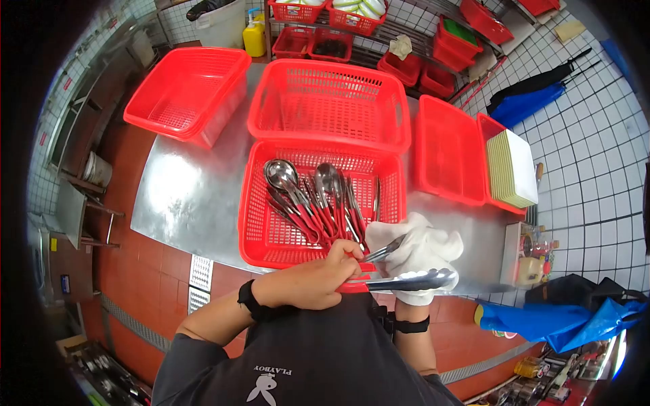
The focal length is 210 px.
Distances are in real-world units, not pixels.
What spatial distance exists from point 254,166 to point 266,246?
0.752ft

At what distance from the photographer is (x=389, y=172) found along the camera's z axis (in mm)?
617

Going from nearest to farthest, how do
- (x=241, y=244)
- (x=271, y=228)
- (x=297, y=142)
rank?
(x=241, y=244) < (x=297, y=142) < (x=271, y=228)

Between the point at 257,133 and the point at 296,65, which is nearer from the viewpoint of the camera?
the point at 257,133

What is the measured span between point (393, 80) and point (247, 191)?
1.948ft

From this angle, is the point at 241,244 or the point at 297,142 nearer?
the point at 241,244

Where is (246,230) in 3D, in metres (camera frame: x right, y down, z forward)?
(-0.241, 0.053, 0.477)

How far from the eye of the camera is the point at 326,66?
0.576 metres

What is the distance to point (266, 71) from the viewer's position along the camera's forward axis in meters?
0.500

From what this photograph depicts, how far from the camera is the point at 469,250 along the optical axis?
763 mm

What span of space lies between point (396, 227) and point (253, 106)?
0.478 m

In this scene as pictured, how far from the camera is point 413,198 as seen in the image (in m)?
0.739

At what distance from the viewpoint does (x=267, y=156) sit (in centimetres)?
64.1

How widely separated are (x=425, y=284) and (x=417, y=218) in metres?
0.134

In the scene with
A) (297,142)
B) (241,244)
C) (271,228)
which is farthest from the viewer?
(271,228)

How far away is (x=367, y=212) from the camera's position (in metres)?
0.659

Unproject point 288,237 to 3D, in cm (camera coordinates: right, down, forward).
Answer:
(-16.3, 8.4, 60.5)

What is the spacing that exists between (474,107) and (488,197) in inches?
51.56

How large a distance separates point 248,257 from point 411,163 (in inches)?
24.95

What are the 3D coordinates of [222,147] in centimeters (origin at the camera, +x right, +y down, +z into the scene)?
(-42.0, -21.6, 61.5)

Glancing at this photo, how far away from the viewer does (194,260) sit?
3.992ft

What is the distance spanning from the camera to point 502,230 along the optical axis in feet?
2.609

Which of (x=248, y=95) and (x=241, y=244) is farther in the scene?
(x=248, y=95)
